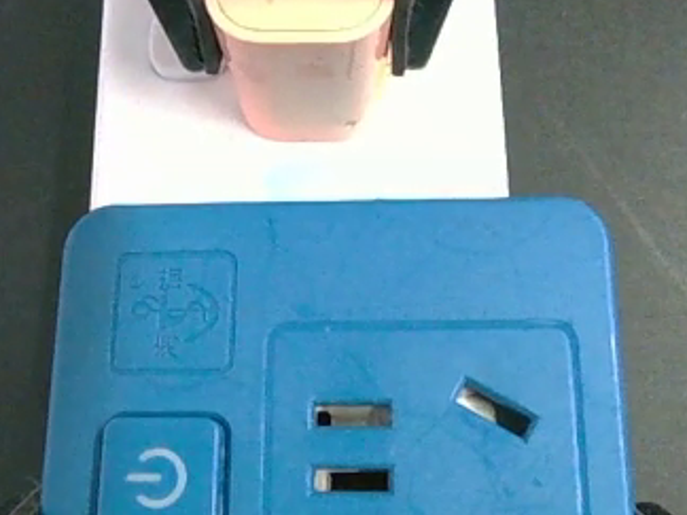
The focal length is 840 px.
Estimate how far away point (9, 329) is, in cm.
17.8
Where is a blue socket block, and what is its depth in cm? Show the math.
Position in the image: (338, 501)
Endpoints: (45, 480), (628, 480)
Apparent span = 628 − 45 = 583 px
Real span ≈ 5.8 cm
Distance = focal length × real span / apparent span = 840 × 5.8 / 583 = 8.4 cm
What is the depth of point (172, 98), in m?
0.159
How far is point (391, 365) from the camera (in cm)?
8.4
